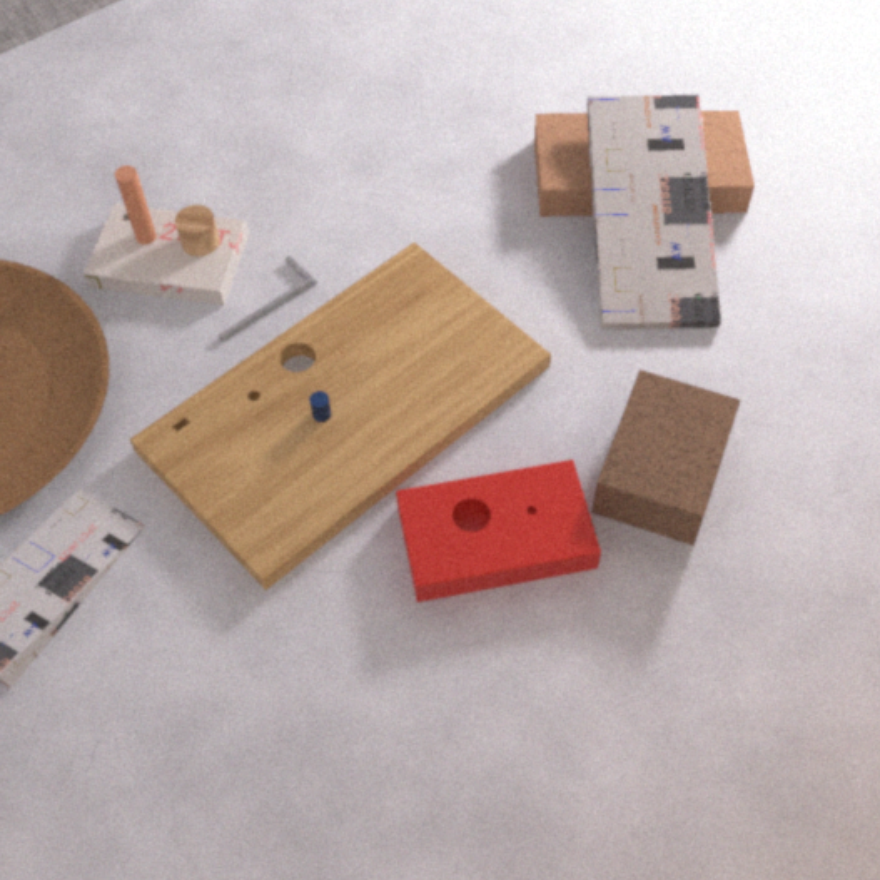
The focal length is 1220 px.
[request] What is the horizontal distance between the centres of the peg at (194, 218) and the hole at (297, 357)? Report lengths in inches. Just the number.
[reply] 4.2
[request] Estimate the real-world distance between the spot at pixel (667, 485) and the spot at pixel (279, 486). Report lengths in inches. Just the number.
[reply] 7.9
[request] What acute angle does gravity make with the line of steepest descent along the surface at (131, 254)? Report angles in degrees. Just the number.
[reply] 90
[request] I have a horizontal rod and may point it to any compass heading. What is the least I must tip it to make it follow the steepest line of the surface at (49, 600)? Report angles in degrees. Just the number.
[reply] 9
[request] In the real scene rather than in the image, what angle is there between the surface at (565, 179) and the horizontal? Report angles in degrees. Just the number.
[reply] 0
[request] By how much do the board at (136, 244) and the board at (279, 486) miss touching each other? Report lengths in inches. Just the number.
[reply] 1.9
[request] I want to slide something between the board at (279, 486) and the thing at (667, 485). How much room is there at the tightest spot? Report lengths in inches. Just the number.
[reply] 2.0
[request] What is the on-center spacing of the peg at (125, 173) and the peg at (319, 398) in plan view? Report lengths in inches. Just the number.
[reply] 6.7
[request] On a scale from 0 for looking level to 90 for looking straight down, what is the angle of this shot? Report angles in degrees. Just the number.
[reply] 57
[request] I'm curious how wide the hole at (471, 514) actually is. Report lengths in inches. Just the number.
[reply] 0.8
